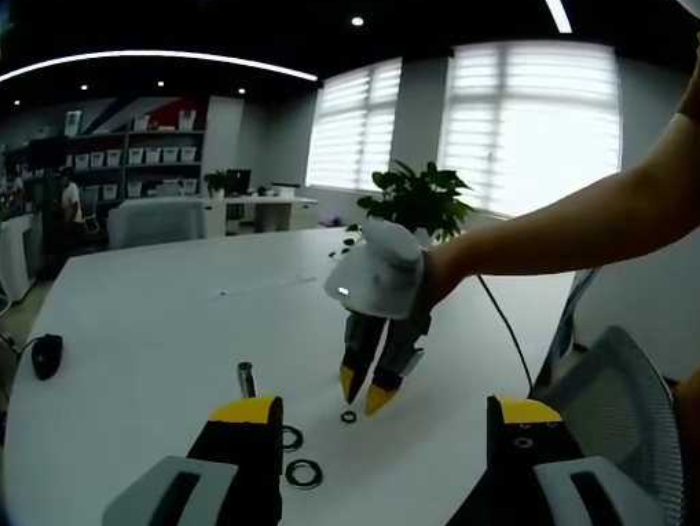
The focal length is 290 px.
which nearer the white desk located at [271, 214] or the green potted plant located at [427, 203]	The green potted plant
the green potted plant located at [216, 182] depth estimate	275.9 cm
